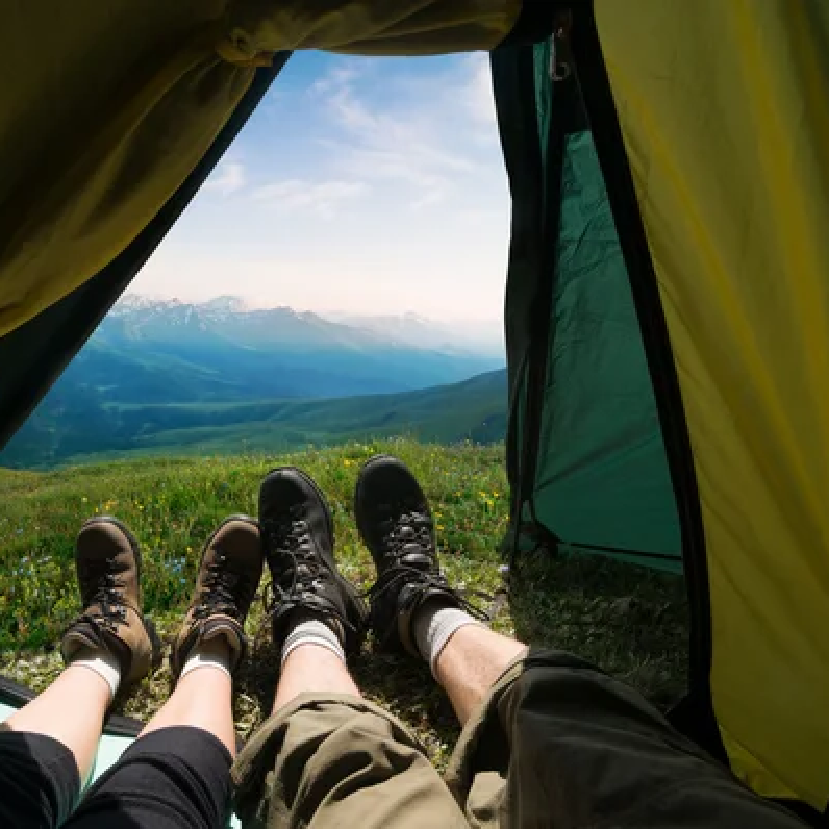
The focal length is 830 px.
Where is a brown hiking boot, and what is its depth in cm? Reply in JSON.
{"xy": [111, 603], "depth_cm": 109.5}
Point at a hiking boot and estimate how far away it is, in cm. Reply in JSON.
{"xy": [398, 550], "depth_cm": 119.0}
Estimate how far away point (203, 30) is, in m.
0.689
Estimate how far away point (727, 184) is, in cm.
64.5
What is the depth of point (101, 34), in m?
0.682
